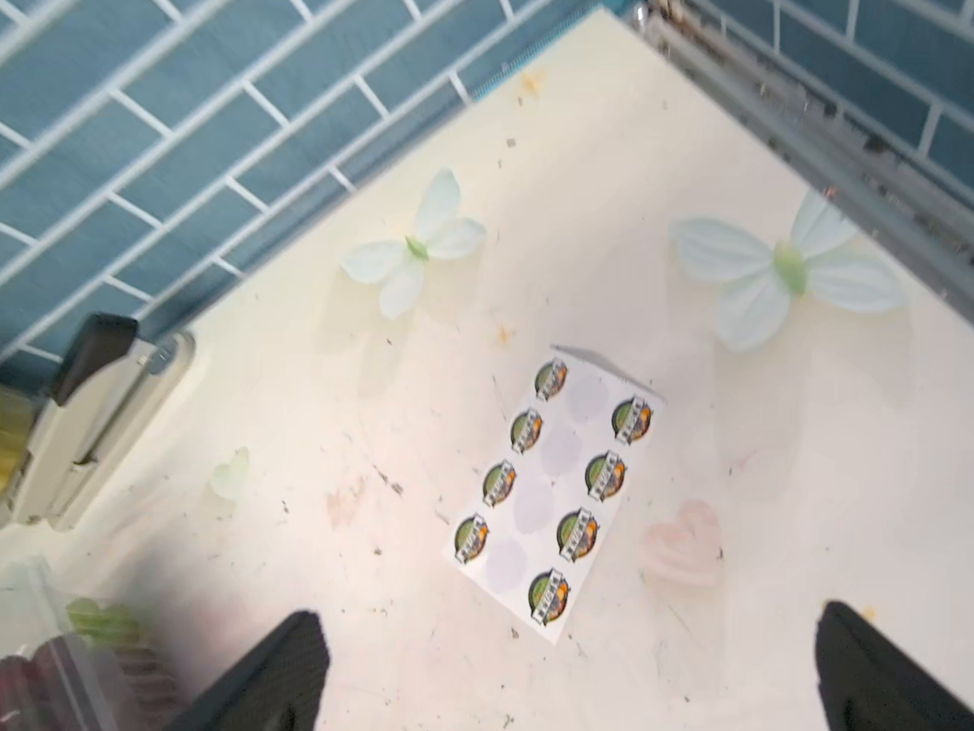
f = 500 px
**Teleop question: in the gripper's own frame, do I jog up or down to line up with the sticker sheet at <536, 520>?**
down

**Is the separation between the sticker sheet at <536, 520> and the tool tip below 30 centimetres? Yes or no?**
yes

